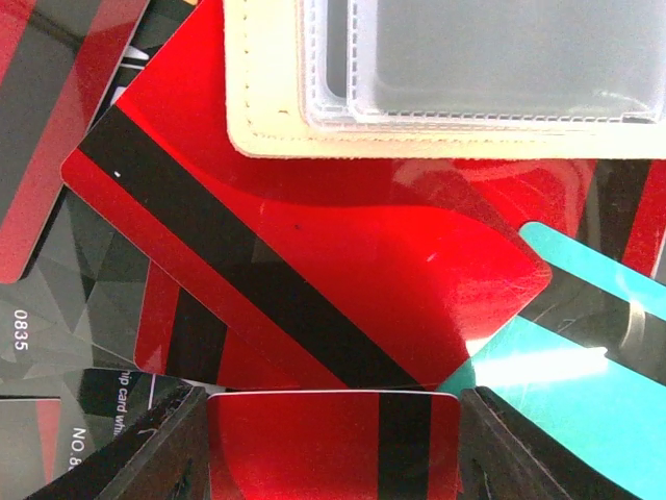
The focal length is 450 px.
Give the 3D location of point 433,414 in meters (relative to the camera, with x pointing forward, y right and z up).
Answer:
(0.094, 0.021, -0.034)

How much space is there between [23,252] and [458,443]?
0.313 ft

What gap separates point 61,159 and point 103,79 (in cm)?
1.7

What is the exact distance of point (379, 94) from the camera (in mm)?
72

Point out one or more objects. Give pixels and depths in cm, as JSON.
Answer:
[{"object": "red card", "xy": [300, 443], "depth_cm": 9.5}, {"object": "tan card holder", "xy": [300, 141], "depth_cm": 8.0}]

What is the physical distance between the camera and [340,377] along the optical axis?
94 millimetres

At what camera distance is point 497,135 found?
0.271ft

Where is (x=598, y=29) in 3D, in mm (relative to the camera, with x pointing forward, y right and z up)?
(73, 43, 36)

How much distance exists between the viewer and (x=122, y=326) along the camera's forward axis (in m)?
0.092

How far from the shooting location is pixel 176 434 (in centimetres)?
7.3

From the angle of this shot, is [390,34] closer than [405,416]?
Yes

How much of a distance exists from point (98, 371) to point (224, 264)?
0.122 feet

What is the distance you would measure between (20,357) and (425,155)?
9.3 cm

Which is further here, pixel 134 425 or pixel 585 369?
pixel 585 369

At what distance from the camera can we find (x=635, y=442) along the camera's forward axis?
0.327 feet

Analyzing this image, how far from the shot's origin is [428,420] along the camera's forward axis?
9.4 centimetres

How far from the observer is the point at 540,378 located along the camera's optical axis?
0.097 metres
